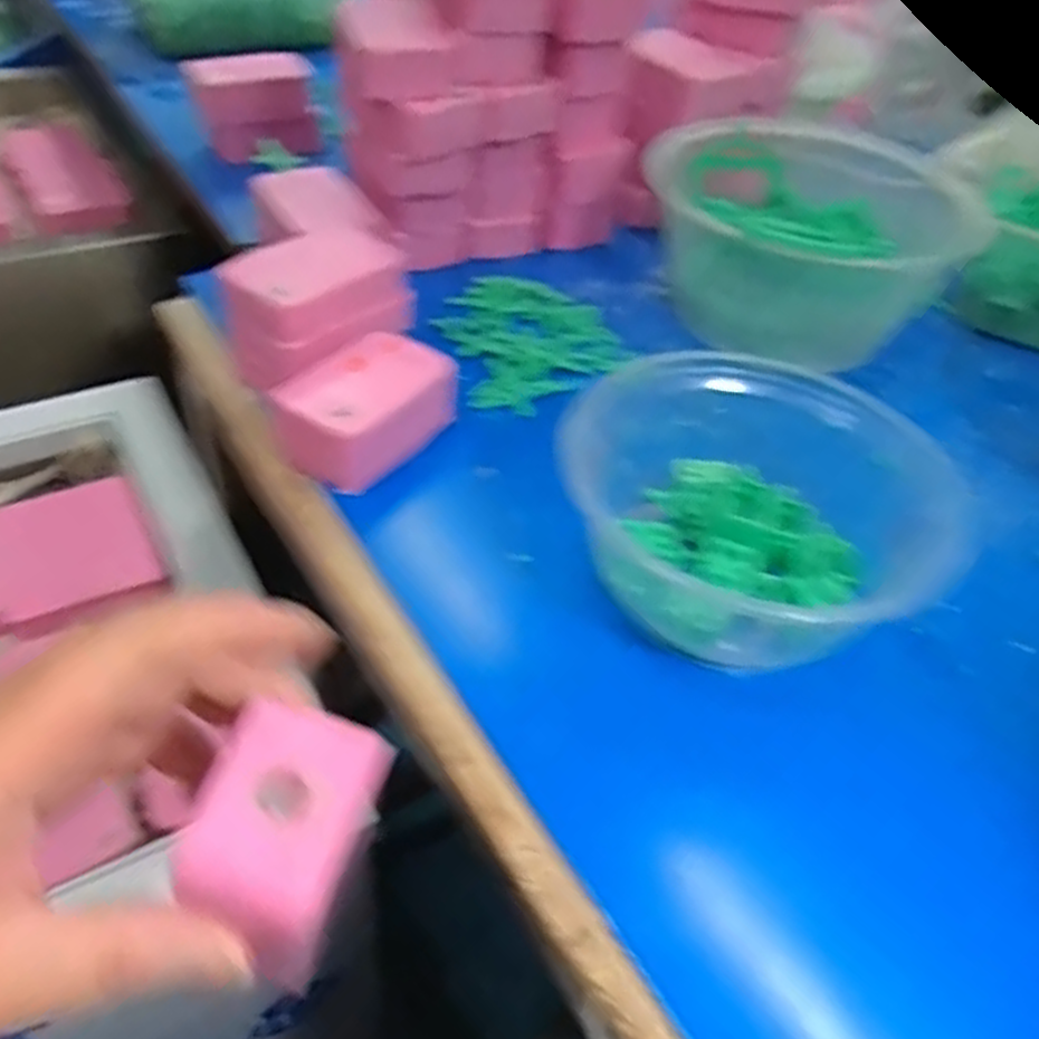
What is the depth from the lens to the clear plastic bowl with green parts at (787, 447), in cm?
34.2
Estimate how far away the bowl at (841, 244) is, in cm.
47.6
